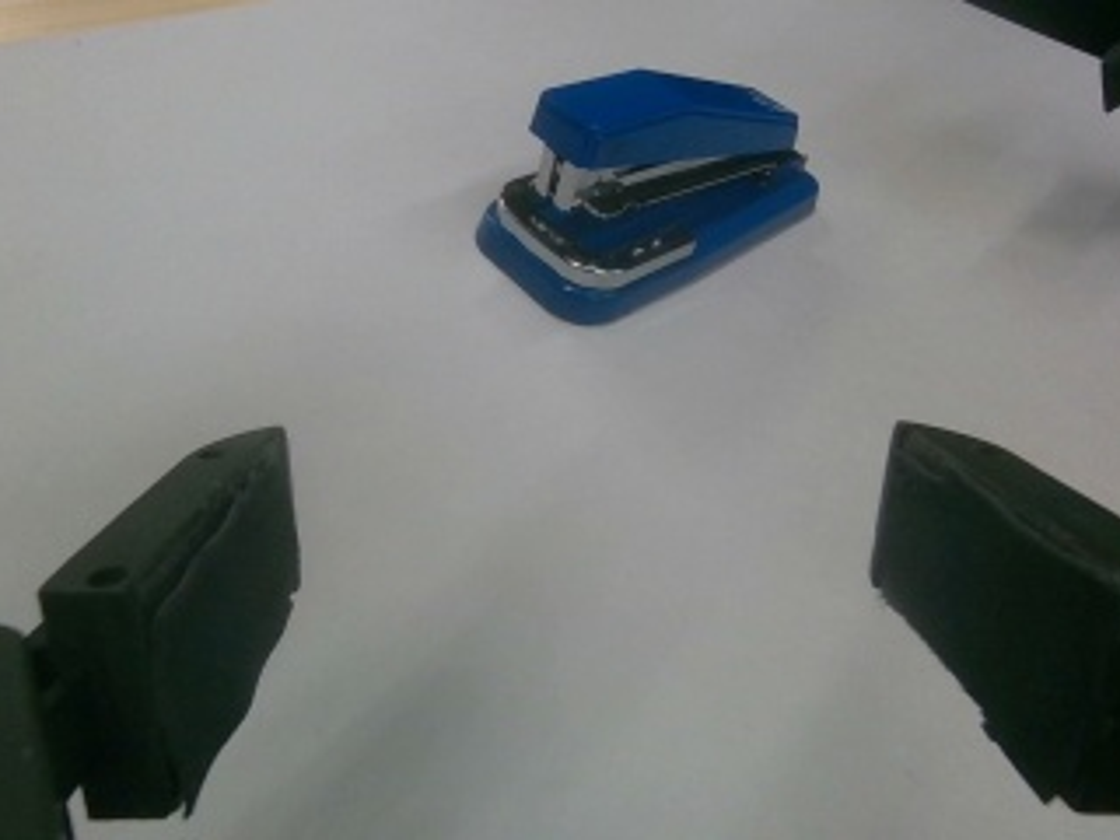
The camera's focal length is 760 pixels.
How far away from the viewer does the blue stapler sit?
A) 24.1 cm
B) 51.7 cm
A) 24.1 cm
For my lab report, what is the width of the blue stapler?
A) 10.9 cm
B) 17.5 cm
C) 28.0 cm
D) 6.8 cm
D) 6.8 cm
